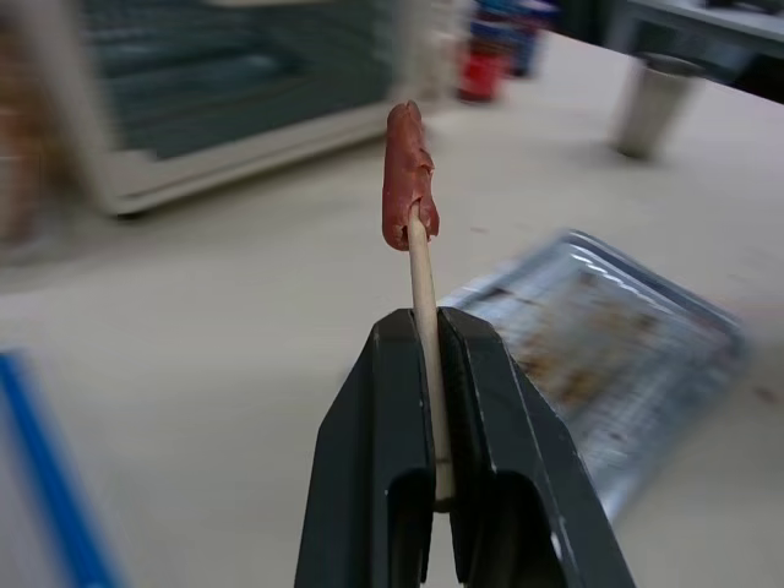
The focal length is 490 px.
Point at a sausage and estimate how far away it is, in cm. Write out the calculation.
Position in the image: (409, 165)
Opposite edges: (385, 175), (431, 175)
Span in pixels = 431 − 385 = 46 px
True span ≈ 1.3 cm
Distance = focal length × true span ÷ span in pixels = 490 × 1.3 ÷ 46 = 13.8 cm
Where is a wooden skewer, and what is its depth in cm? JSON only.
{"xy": [425, 315], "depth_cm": 9.4}
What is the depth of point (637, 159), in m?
0.474
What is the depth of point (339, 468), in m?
0.062
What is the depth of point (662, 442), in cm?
23.5
